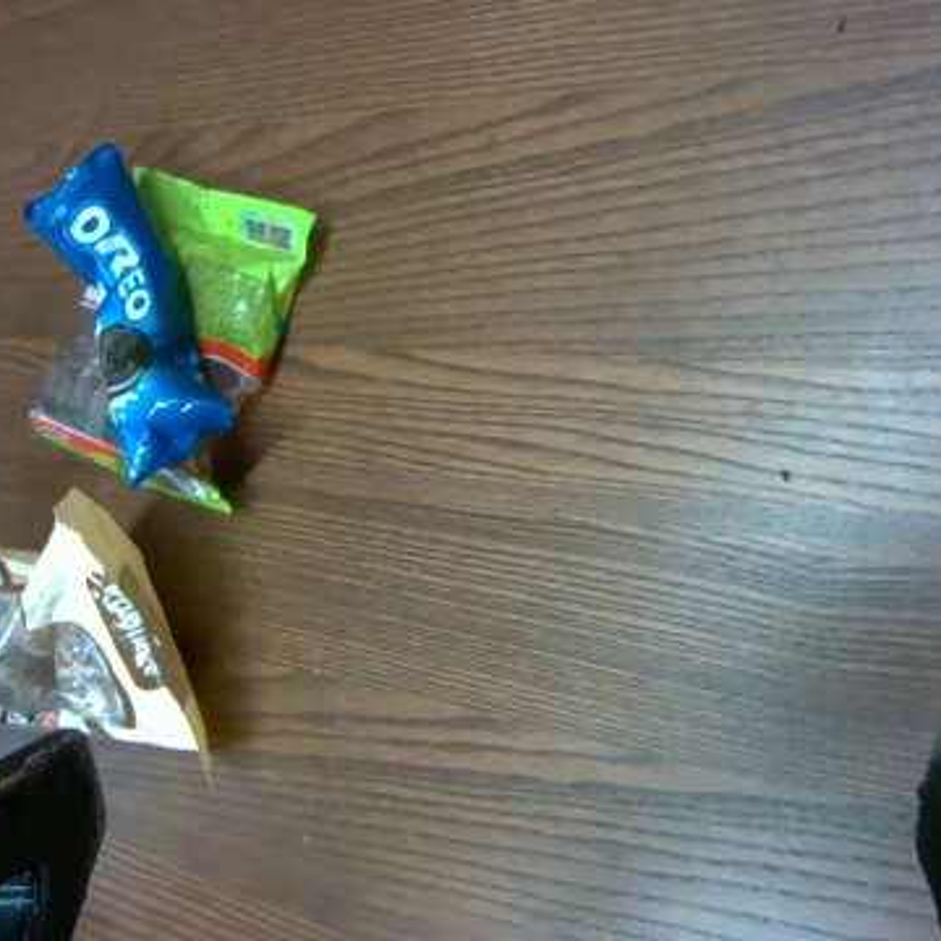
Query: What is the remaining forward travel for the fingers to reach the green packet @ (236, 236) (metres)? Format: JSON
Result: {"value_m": 0.374}
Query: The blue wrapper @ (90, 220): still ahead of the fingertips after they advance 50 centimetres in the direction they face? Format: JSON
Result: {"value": false}
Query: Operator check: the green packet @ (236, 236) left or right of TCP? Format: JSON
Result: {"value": "left"}
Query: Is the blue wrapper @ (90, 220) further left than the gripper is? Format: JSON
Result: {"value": true}
